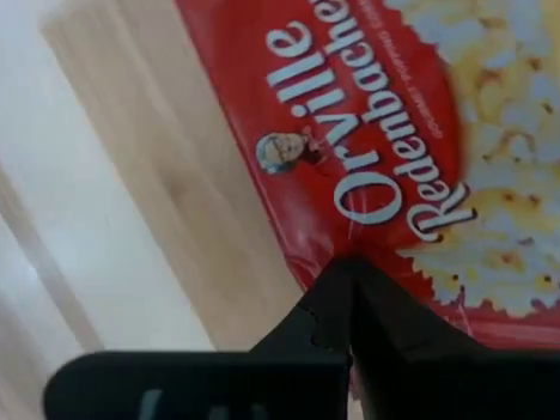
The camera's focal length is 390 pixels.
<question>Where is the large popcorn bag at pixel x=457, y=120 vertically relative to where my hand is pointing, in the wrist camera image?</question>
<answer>up 0.044 metres</answer>
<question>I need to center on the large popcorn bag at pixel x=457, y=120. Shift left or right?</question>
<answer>right</answer>
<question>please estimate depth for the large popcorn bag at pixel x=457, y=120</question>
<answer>0.084 metres</answer>
